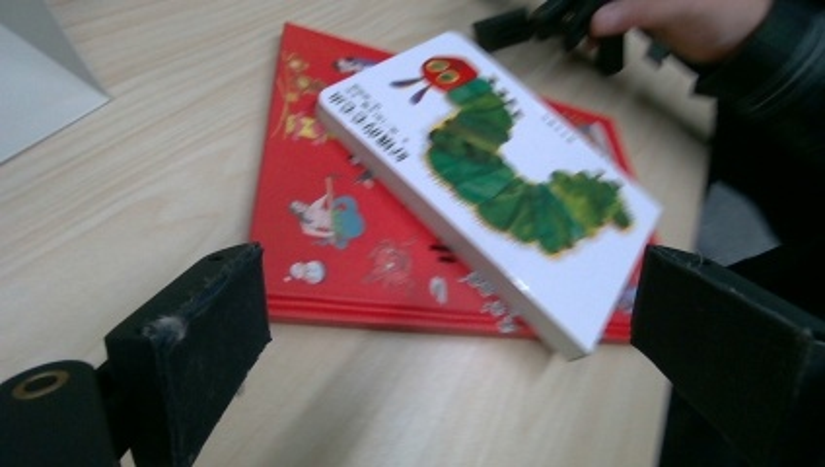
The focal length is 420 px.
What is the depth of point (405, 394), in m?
0.18
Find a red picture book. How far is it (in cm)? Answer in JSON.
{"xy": [362, 271], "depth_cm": 18.6}
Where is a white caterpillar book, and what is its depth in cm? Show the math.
Position in the image: (539, 213)
Edges: (385, 61), (619, 291)
Size in the image = √((619 - 385)² + (291 - 61)²) = 328 px
Real size ≈ 17.9 cm
Depth = focal length · real size / size in the image = 420 · 17.9 / 328 = 22.9 cm
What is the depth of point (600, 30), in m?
0.33
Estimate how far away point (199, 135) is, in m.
0.20
